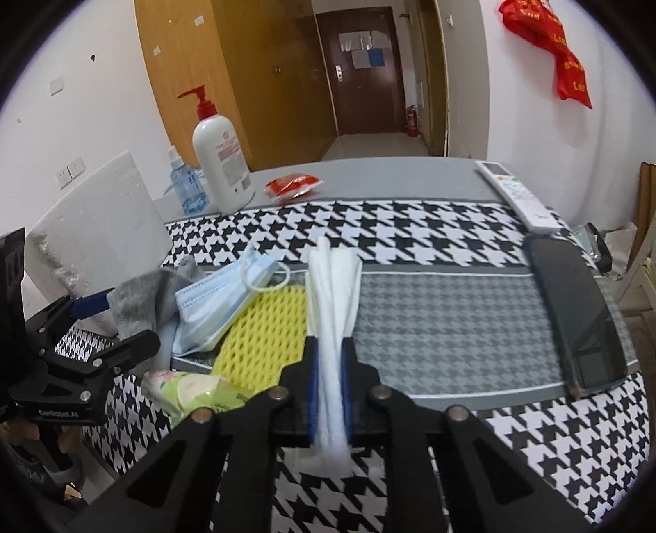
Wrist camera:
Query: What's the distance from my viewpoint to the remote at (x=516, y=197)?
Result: around 0.232 m
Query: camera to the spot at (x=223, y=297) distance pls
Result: around 0.173 m
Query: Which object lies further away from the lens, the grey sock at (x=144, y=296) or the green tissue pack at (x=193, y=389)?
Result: the grey sock
